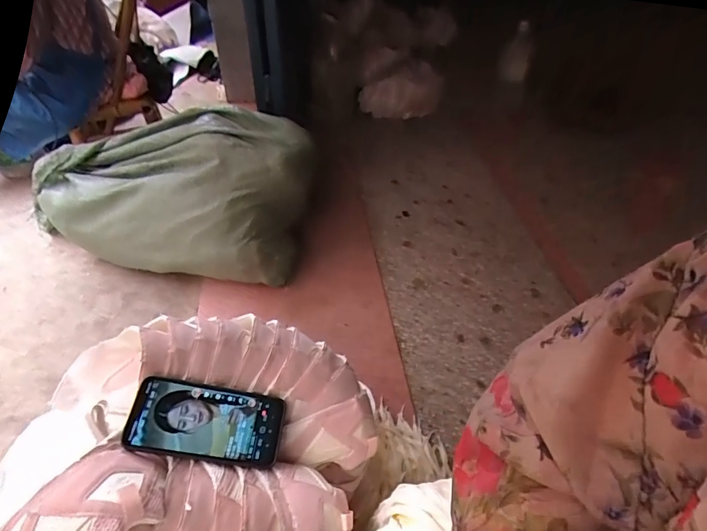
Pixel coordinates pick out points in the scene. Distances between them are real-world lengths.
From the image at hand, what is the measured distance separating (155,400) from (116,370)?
164 mm

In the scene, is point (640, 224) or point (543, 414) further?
point (640, 224)

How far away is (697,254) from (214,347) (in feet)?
1.550

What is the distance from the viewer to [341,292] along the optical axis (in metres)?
1.145

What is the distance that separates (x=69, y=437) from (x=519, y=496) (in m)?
0.580

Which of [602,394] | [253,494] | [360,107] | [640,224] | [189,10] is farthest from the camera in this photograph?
[189,10]

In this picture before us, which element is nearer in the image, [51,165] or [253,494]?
[253,494]

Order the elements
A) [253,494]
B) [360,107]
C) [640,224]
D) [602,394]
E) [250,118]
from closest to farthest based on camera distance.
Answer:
[602,394] < [253,494] < [250,118] < [640,224] < [360,107]

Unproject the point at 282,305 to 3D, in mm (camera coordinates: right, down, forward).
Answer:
(-193, 110, 1091)

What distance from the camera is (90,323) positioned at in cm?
105.9

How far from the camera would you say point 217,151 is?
0.986m

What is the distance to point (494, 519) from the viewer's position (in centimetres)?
26.5

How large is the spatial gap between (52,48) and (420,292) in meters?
1.293

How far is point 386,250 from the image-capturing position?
4.183 feet

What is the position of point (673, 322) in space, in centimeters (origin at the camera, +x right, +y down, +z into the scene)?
(15.7, 2.8, 19.6)

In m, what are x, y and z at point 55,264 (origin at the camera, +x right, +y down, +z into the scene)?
(-0.907, -0.002, 1.214)

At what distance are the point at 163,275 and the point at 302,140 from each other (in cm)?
56.5

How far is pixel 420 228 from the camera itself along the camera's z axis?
1.368m

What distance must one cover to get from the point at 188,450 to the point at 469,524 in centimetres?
30.5

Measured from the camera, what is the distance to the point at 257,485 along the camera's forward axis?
431 millimetres

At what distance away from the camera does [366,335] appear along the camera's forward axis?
1054 millimetres

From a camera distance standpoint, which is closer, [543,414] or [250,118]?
[543,414]

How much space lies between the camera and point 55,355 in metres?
1.007
